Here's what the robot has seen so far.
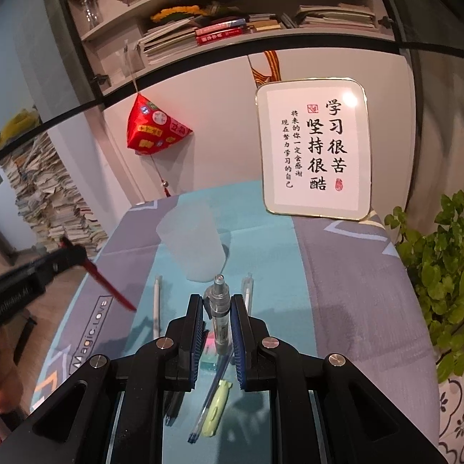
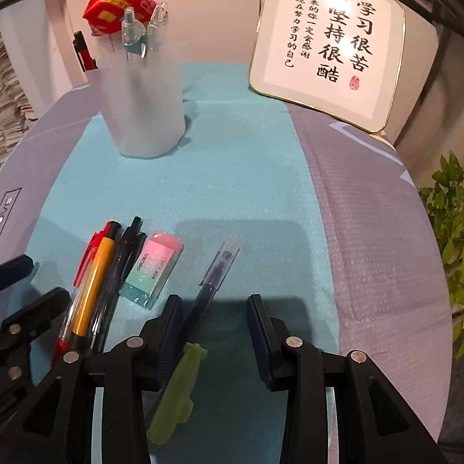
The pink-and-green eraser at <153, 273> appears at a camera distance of 12.3 centimetres.
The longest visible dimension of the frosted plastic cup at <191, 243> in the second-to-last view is 11.5 centimetres.
